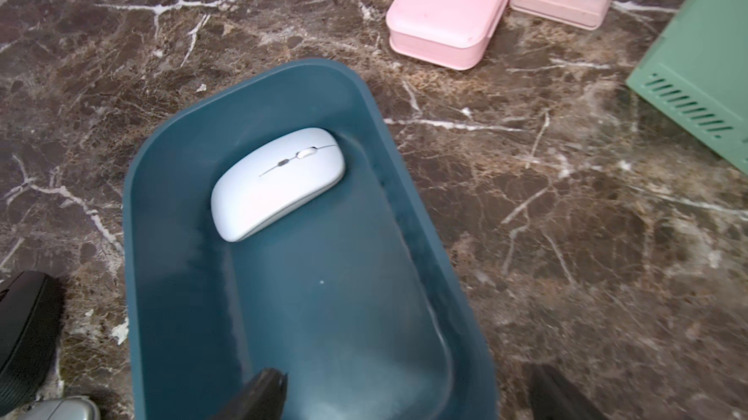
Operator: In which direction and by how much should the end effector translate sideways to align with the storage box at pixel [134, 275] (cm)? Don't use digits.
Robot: Fifteen centimetres to the left.
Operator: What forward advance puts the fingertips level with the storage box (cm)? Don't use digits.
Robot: Seven centimetres.
